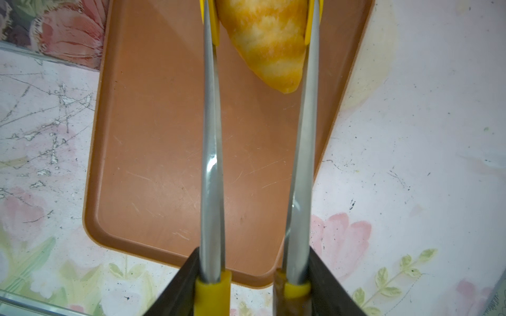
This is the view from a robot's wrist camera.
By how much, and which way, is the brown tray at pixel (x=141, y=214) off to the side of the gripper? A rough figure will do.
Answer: Around 15 centimeters left.
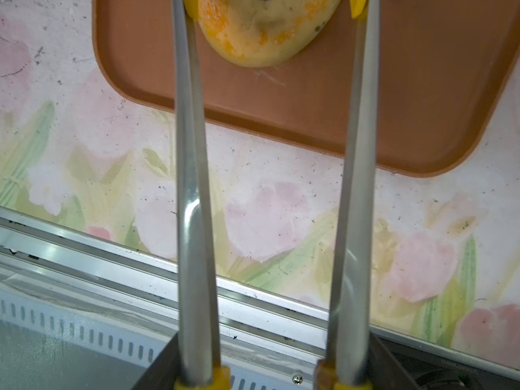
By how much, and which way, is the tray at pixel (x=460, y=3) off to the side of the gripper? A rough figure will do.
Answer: Around 11 centimeters right.
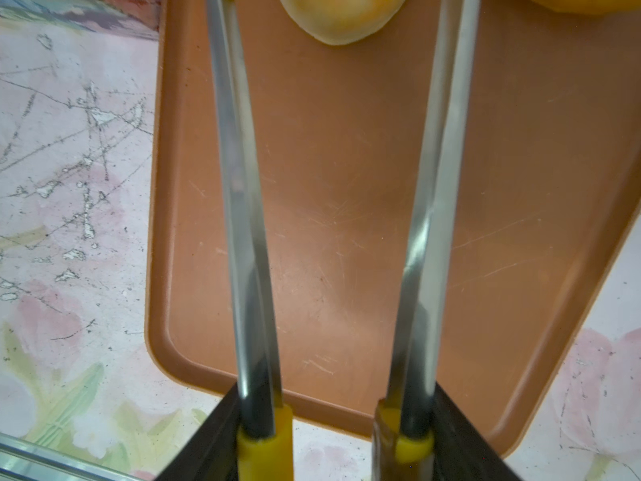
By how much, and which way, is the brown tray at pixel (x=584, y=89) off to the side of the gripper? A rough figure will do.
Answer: Around 13 centimeters right.
